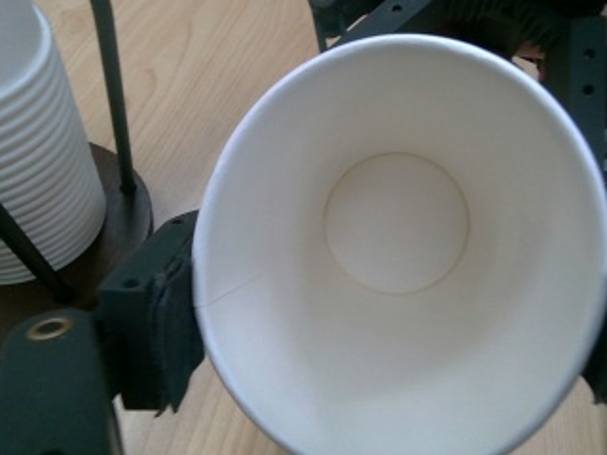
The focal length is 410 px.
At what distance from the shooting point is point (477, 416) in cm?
7.5

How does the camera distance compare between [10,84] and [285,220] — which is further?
[10,84]

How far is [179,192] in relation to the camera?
0.807 feet

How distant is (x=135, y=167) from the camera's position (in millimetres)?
249

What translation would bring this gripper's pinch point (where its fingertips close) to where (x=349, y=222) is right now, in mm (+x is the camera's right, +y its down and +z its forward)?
(-3, -3, 6)

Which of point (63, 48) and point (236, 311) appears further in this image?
point (63, 48)

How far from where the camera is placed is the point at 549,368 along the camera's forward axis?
0.230ft

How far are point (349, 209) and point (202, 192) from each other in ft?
0.505

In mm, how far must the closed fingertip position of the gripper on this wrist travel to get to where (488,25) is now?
75

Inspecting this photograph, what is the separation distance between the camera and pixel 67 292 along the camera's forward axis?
187 mm

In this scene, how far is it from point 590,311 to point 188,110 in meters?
0.267

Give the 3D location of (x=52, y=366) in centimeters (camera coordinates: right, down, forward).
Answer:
(-3.4, 1.9, 5.8)

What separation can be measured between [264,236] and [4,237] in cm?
10.2

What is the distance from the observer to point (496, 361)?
79 millimetres

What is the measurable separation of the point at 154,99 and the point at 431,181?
0.760 ft

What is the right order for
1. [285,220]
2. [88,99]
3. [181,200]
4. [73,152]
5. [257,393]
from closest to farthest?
[257,393] < [285,220] < [73,152] < [181,200] < [88,99]

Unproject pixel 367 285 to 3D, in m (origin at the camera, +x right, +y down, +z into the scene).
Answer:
(0.019, 0.017, 0.119)

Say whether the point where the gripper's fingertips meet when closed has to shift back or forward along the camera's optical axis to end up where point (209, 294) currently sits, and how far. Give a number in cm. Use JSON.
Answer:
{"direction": "back", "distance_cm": 3.2}

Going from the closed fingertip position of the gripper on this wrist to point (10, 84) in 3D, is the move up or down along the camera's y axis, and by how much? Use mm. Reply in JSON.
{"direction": "up", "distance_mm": 44}

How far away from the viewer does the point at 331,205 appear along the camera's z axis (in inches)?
4.48

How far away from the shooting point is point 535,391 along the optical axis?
0.070 m

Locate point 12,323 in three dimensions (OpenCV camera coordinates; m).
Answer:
(-0.123, 0.041, 0.181)

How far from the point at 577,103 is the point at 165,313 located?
0.344 ft

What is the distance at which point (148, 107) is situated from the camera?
0.277 metres

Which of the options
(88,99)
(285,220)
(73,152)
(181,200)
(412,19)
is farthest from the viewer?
(88,99)
